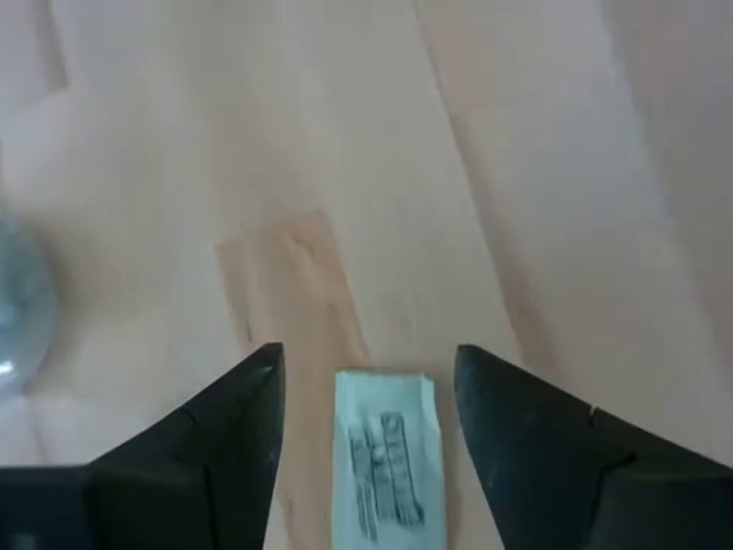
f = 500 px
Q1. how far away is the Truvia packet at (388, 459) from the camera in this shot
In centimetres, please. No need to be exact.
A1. around 15 cm

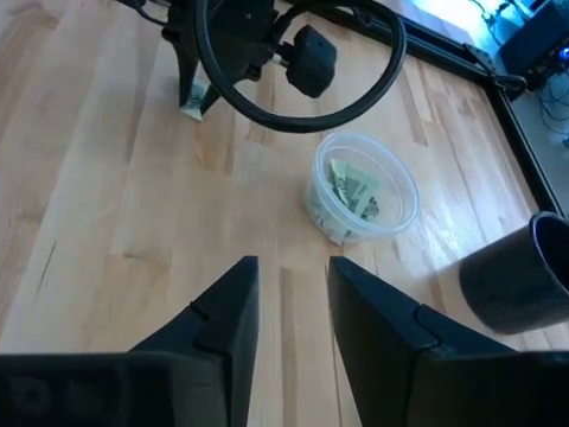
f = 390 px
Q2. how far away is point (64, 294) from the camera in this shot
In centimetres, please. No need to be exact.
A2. around 23 cm

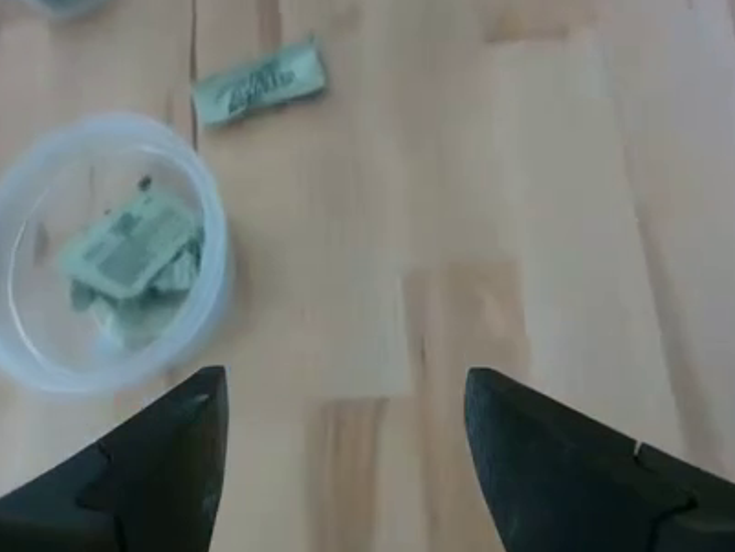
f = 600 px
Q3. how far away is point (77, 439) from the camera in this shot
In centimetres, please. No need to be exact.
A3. around 24 cm

